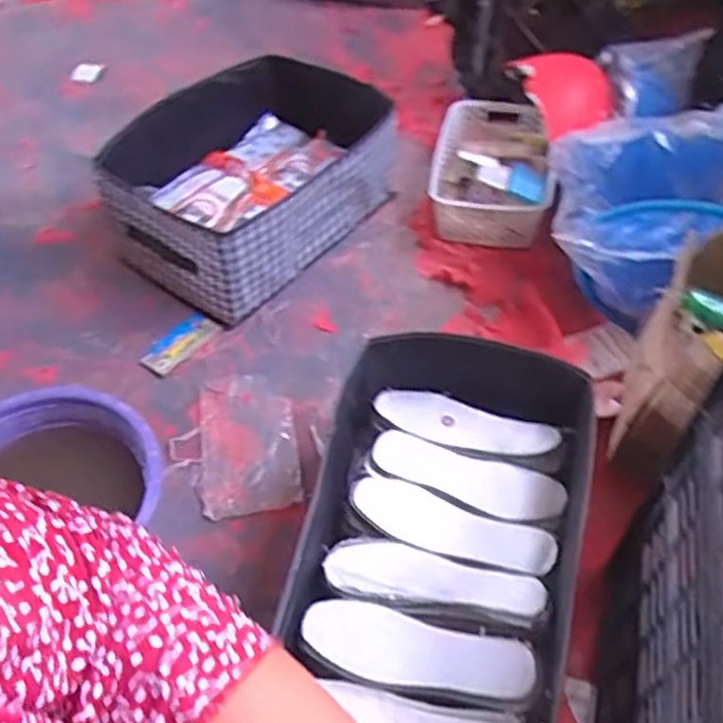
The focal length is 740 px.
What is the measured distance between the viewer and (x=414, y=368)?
0.919 metres

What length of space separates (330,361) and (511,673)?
530 millimetres

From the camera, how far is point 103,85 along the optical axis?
1.681 metres

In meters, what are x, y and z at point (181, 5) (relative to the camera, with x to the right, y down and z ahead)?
(-0.423, -0.837, 1.746)

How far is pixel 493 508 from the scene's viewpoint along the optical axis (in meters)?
0.840

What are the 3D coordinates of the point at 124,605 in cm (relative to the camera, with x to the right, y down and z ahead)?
(-9.8, 10.0, 29.9)

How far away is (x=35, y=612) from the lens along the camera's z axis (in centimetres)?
24.6

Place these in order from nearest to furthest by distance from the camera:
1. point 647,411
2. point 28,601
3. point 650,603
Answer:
point 28,601
point 650,603
point 647,411

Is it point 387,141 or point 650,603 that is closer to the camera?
point 650,603

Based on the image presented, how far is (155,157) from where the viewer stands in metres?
1.248

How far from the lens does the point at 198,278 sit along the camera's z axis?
108.6cm

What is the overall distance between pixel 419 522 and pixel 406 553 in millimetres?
44

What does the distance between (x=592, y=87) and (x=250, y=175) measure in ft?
1.946

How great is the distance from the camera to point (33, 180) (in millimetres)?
1445

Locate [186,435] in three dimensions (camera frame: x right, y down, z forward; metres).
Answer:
(-0.245, 0.105, 1.024)

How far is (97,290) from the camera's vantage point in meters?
1.246

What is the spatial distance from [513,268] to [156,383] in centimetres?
59.0

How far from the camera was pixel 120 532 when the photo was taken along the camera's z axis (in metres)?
0.329

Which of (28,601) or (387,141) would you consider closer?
(28,601)

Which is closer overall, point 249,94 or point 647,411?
point 647,411

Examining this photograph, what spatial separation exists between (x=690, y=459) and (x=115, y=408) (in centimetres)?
66.2

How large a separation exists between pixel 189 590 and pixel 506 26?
3.883ft

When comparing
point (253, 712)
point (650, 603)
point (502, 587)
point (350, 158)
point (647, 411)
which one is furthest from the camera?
point (350, 158)
